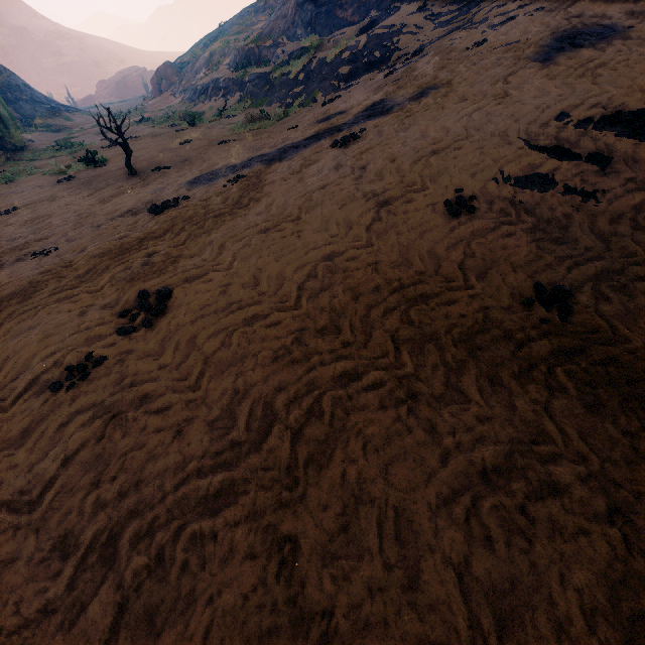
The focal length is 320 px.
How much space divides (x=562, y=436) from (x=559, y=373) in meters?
0.61

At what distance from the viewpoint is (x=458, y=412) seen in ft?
8.46

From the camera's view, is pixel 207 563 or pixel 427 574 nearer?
pixel 427 574

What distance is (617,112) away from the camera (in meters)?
4.72

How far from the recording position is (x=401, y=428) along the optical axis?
8.32 ft

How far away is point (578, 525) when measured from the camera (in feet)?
6.25

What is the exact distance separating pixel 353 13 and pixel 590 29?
781 inches

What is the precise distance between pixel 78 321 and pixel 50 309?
2.46 feet

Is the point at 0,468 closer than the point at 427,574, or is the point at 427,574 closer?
the point at 427,574

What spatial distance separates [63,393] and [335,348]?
9.33 ft

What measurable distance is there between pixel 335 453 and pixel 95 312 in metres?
3.81

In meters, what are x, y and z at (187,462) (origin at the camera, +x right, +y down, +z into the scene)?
(-1.08, 1.12, 2.58)

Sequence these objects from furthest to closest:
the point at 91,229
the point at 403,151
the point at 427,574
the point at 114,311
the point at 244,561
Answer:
the point at 91,229 > the point at 403,151 > the point at 114,311 > the point at 244,561 > the point at 427,574

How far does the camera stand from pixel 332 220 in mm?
4906

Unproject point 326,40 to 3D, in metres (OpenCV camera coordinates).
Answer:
(0.19, -15.37, 17.59)

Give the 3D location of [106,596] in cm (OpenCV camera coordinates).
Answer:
(-131, 166, 196)

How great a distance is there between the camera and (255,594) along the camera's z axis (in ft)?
6.15

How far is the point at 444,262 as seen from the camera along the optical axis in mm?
3975

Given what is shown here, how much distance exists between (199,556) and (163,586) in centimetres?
23

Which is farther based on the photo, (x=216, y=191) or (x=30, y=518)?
(x=216, y=191)

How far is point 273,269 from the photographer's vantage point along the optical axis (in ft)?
14.3

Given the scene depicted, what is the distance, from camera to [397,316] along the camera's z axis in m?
3.47

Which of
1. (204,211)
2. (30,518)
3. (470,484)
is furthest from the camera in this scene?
(204,211)
